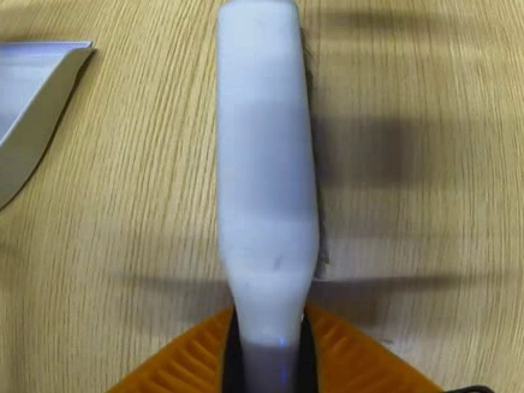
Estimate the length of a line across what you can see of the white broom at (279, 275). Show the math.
Physical size ≈ 2.6 cm
Endpoints: (227, 278), (315, 273)
Apparent size = √((315 − 227)² + (278 − 273)²) = 88 px
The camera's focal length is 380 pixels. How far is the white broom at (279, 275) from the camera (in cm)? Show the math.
Depth = focal length × physical size ÷ apparent size = 380 × 2.6 ÷ 88 = 11.2 cm
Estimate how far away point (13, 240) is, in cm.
17.3
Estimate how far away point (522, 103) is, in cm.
15.6
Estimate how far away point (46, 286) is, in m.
0.162
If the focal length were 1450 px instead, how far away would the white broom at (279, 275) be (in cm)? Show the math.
Depth = focal length × physical size ÷ apparent size = 1450 × 2.6 ÷ 88 = 42.8 cm
